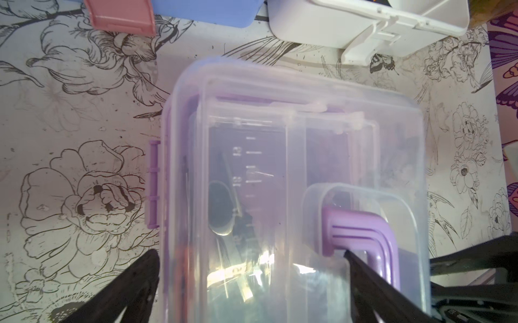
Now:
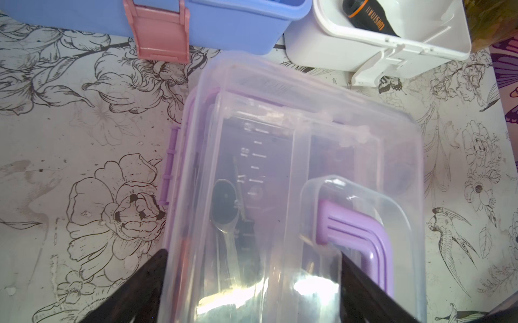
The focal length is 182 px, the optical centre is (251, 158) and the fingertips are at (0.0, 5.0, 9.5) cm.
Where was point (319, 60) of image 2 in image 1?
[306, 35]
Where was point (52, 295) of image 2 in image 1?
[10, 295]
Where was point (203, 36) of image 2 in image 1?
[170, 6]
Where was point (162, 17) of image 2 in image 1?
out of view
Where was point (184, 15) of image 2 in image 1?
out of view
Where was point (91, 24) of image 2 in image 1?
out of view
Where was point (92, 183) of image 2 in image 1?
[48, 174]
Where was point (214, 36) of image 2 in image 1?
[184, 7]
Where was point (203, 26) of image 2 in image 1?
out of view
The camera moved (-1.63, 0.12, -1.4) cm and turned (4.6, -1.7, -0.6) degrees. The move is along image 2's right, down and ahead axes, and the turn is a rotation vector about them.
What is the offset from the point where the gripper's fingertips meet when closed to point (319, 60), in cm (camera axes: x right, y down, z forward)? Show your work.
In image 1: (306, 35)
Lens distortion: small, but non-square pixels can throw off triangulation
Estimated depth ≈ 23.7 cm
Right of the camera ≈ 8.8 cm
Down from the camera ≈ -12.0 cm
From the fingertips = (right, down, depth) − fingertips = (8.8, -12.0, 23.7) − (0.0, 5.0, 9.5) = (8.8, -17.0, 14.2) cm
Would the fingertips close on that exact spot? no
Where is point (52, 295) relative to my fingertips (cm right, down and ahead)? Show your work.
In image 1: (10, 295)
Lens distortion: small
Without the rotation = (10, 295) rotated by (-4.6, 1.7, 0.6) degrees = (8, 311)
Disparity in x = 8 − 52 = -44 px
Pixels from centre = 8 − 251 = -243 px
Depth = (focal length × move right − pixels from centre × move ahead) ÷ disparity = (182 × (-1.63) − (-243) × (-1.4)) ÷ (-44) = (-296.66 − 340.2) ÷ (-44) = -636.86 ÷ (-44) = 14.5 cm
Right of the camera ≈ -16.0 cm
Down from the camera ≈ 10.4 cm
From the fingertips = (right, down, depth) − fingertips = (-16.0, 10.4, 14.5) − (0.0, 5.0, 9.5) = (-16.0, 5.4, 5.0) cm
Would the fingertips close on that exact spot? no
